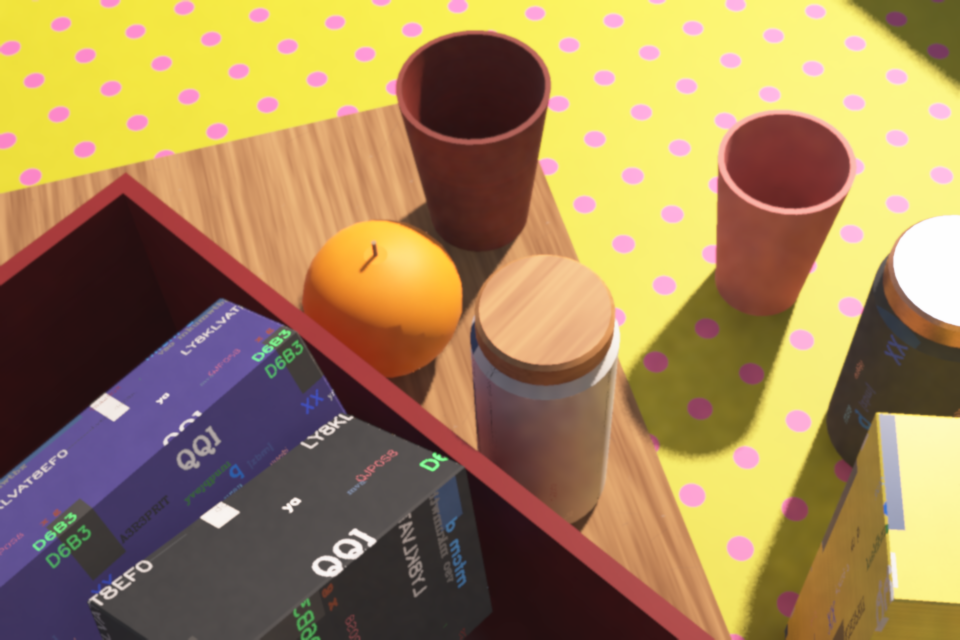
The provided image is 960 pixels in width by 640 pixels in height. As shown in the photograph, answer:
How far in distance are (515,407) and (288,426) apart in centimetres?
9.8

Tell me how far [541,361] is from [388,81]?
1.141ft

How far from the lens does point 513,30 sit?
860mm

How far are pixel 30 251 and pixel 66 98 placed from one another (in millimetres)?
249

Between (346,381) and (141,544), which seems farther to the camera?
(346,381)

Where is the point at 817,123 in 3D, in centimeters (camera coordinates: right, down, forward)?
(16.8, -9.8, 67.6)

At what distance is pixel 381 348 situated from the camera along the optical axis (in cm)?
66.6

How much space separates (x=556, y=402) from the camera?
0.558m

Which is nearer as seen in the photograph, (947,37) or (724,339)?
(724,339)

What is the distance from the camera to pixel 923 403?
60.3 centimetres

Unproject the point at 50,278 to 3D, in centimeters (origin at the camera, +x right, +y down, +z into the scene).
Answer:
(-20.0, -1.9, 63.1)

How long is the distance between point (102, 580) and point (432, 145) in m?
0.286

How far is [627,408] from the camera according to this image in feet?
2.300

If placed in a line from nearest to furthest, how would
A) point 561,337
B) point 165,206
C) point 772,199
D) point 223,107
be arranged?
point 561,337
point 165,206
point 772,199
point 223,107

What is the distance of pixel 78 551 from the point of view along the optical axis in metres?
0.479

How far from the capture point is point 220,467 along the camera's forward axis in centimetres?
50.9

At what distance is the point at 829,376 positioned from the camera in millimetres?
710
